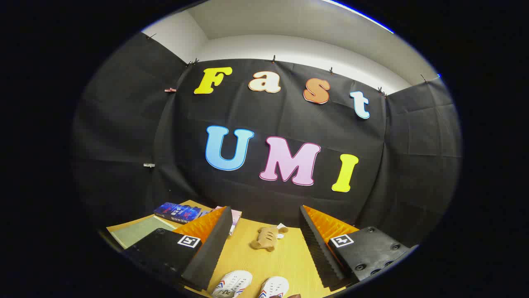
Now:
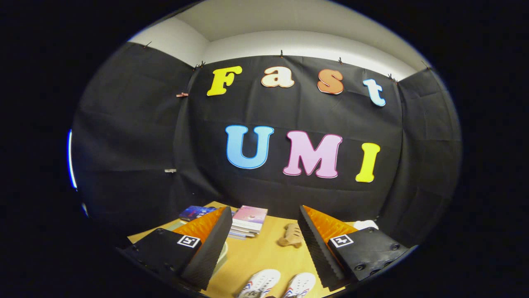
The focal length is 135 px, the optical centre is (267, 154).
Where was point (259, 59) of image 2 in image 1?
[251, 62]
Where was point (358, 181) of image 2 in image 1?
[334, 190]
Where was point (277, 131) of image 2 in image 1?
[256, 136]
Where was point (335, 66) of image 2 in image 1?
[324, 76]
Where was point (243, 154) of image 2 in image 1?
[221, 155]
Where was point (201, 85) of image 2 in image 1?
[190, 82]
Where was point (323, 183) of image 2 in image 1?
[299, 190]
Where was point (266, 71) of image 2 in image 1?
[255, 75]
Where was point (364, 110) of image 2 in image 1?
[346, 122]
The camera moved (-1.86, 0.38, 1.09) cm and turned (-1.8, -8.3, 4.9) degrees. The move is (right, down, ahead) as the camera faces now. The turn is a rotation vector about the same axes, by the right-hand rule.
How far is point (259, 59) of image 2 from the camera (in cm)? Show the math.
Match in image 1: (251, 62)
Lens distortion: too large to triangulate
Depth: about 98.1 cm
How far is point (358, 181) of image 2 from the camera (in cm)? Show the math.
Match in image 1: (334, 190)
Lens distortion: too large to triangulate
Depth: about 79.5 cm
